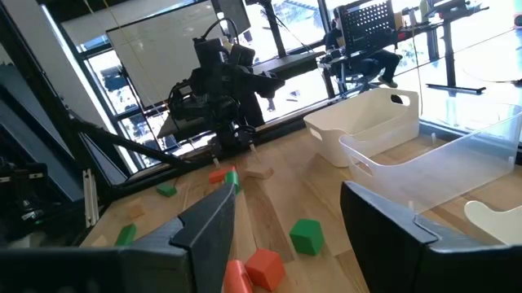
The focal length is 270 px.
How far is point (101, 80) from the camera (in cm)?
331.4
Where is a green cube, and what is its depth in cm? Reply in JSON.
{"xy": [307, 234], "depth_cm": 31.8}
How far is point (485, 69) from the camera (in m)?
2.701
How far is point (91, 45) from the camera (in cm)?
317.5
